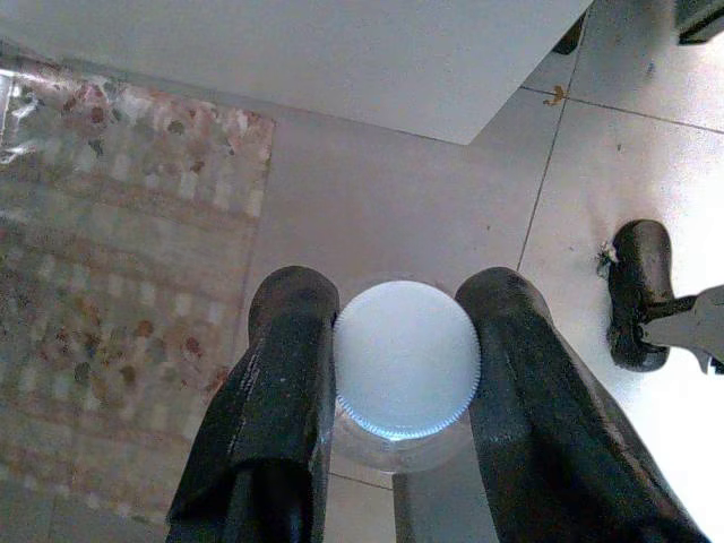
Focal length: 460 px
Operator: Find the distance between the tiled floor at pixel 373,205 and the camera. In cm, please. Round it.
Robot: Roughly 64 cm.
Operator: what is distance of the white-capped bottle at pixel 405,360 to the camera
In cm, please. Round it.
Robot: Roughly 8 cm.
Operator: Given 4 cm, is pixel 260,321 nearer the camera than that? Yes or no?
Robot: No.
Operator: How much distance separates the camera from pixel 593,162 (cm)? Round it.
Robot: Roughly 62 cm.
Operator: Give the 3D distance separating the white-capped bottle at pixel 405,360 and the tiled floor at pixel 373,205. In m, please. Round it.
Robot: Roughly 0.57 m.
